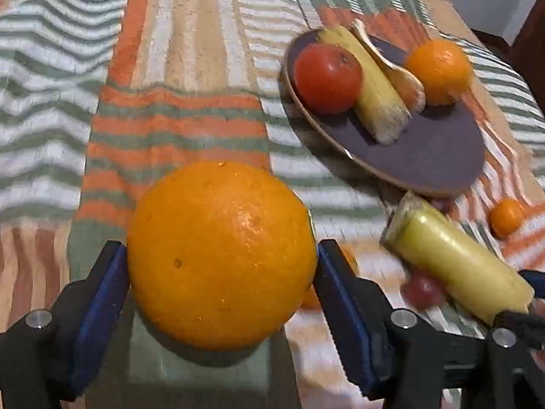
The plate at (437,158) is how far from the camera? Answer: approx. 257 millimeters
Check whether the width of the orange at (220,238) is under 30 millimeters. Answer: no
Estimate the tomato at (328,76)'s real width, not how big it looks in the image. Answer: approx. 48 millimeters
What distance is there between the orange at (220,238) and the tomato at (328,76)? Answer: approx. 168 millimeters
